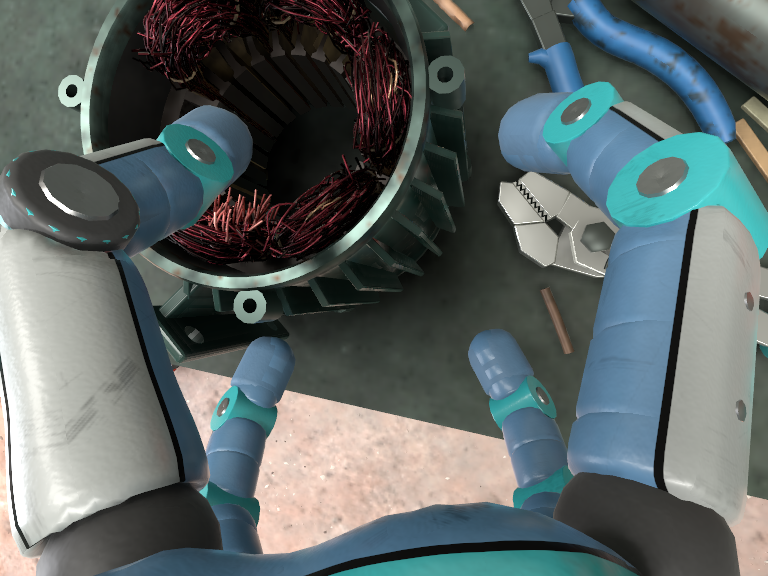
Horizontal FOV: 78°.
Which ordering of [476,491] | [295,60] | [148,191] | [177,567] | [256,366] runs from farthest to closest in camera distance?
[476,491] > [295,60] > [256,366] > [148,191] > [177,567]

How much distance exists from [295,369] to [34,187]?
0.551 feet

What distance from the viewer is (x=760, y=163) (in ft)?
0.58

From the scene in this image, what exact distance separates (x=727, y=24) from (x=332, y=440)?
1.06 m

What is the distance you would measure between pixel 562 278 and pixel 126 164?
0.17 m

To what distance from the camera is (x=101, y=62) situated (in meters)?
0.13

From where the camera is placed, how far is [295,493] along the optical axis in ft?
3.64

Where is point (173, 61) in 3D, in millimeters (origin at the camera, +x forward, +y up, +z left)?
(138, 66, 61)

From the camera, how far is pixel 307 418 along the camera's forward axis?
3.632ft

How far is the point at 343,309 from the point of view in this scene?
18.2 centimetres

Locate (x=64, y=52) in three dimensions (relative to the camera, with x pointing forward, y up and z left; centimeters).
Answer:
(24.3, 12.0, 16.3)

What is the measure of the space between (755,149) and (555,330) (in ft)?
0.33

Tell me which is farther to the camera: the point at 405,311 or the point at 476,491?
the point at 476,491

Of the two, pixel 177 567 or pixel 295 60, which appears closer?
pixel 177 567

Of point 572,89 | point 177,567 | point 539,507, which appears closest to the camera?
point 177,567

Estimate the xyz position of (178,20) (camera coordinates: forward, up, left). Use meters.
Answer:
(0.128, 0.072, 0.055)

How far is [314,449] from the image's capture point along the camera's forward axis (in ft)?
3.62

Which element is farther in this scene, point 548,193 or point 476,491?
point 476,491

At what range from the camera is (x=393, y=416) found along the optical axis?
106.7cm

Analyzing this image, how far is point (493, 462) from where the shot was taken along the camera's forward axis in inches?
40.22

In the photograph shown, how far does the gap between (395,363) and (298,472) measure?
1.01 m

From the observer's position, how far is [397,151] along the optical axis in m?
0.14

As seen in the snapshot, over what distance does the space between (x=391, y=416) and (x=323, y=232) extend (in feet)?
3.27
